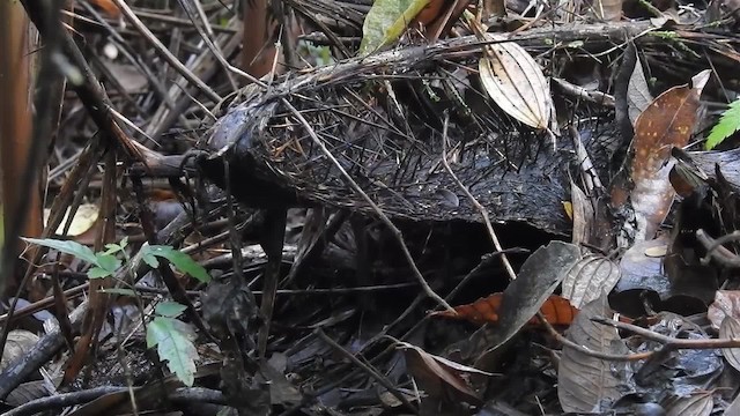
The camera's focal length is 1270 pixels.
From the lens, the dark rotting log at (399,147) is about 47.2 in away.
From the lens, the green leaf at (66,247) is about 39.5 in away.
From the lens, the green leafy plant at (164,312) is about 38.8 in away.
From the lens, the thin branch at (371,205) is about 40.4 in away.
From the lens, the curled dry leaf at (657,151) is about 47.1 in away.
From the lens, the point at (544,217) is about 45.7 in away.
